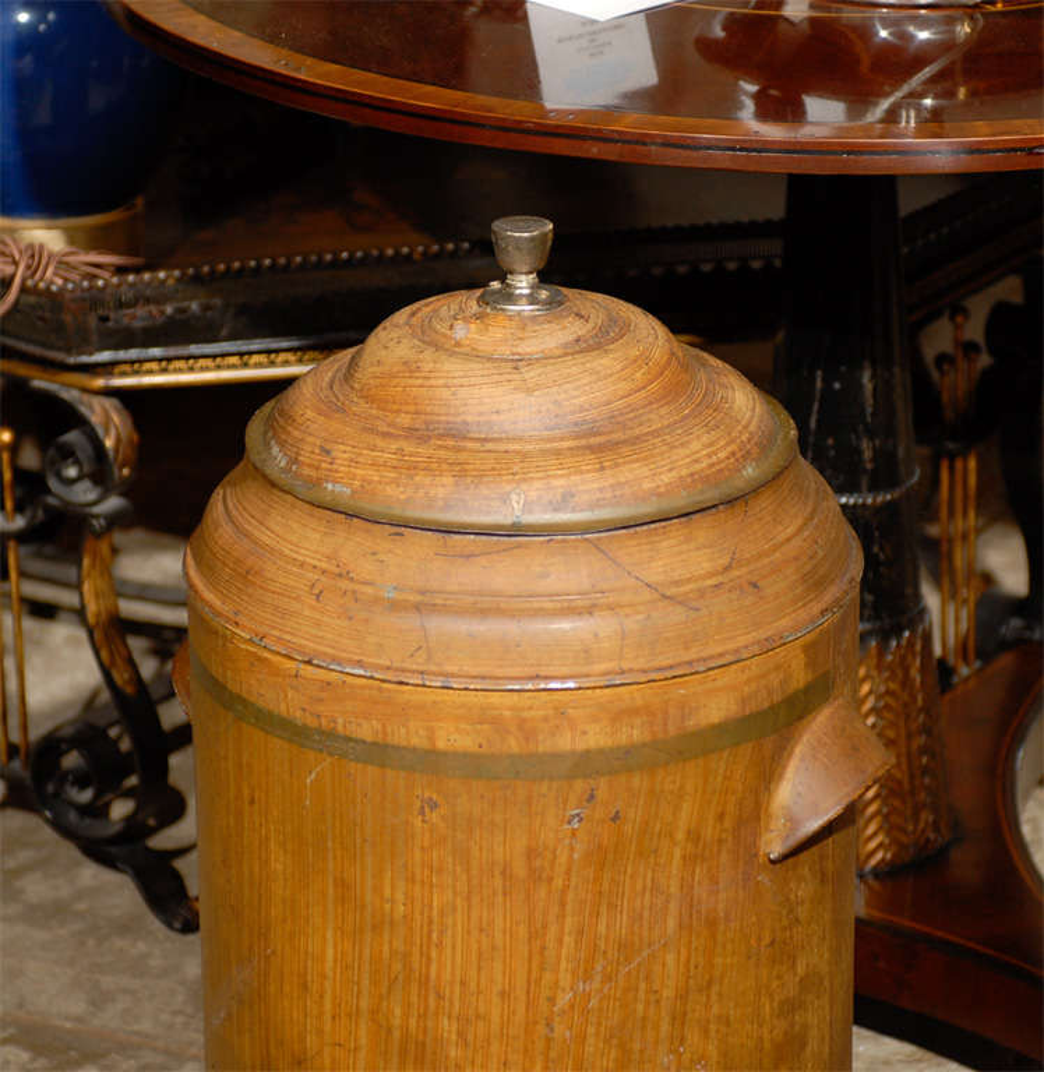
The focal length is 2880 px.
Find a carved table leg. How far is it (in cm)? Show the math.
Position in the image: (867, 483)
Edges: (828, 176), (917, 857)
Apparent span = √((917 − 828)² + (857 − 176)²) = 687 px
Physical span ≈ 42.8 cm
Depth = focal length × physical span ÷ apparent span = 2880 × 42.8 ÷ 687 = 179.4 cm
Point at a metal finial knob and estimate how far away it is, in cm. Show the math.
Position in the image: (522, 265)
Edges: (521, 217), (522, 311)
Apparent span = √((522 − 521)² + (311 − 217)²) = 94 px
Physical span ≈ 4.5 cm
Depth = focal length × physical span ÷ apparent span = 2880 × 4.5 ÷ 94 = 137.9 cm
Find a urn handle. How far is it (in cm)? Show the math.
Position in the image: (821, 776)
Edges: (766, 854), (860, 718)
Apparent span = √((860 − 766)² + (854 − 718)²) = 165 px
Physical span ≈ 7.6 cm
Depth = focal length × physical span ÷ apparent span = 2880 × 7.6 ÷ 165 = 132.7 cm
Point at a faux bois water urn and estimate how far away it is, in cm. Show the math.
Position in the image: (528, 706)
Edges: (507, 225), (542, 1062)
Apparent span = √((542 − 507)² + (1062 − 225)²) = 838 px
Physical span ≈ 38.2 cm
Depth = focal length × physical span ÷ apparent span = 2880 × 38.2 ÷ 838 = 131.3 cm
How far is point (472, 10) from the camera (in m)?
1.725
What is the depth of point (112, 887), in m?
2.060
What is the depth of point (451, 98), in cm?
149.4
